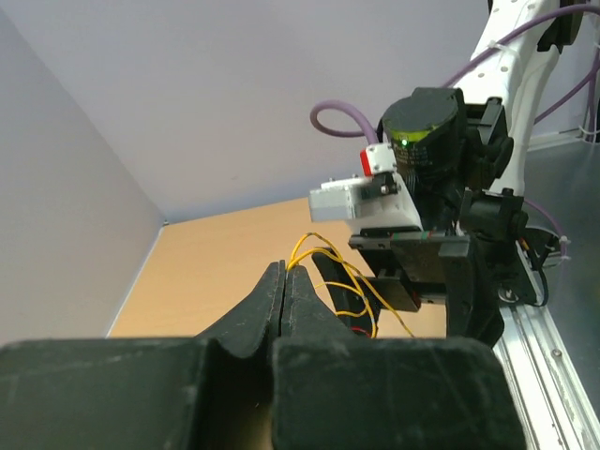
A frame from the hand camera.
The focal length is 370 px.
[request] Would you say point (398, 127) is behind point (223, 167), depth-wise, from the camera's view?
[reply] No
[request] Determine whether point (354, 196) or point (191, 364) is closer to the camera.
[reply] point (191, 364)
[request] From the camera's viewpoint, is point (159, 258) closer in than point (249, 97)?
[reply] No
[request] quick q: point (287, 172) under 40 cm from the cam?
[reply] No
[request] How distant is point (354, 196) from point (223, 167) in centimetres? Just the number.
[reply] 69.8
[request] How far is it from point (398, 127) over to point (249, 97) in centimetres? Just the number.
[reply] 55.3
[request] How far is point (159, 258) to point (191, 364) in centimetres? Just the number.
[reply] 95.7
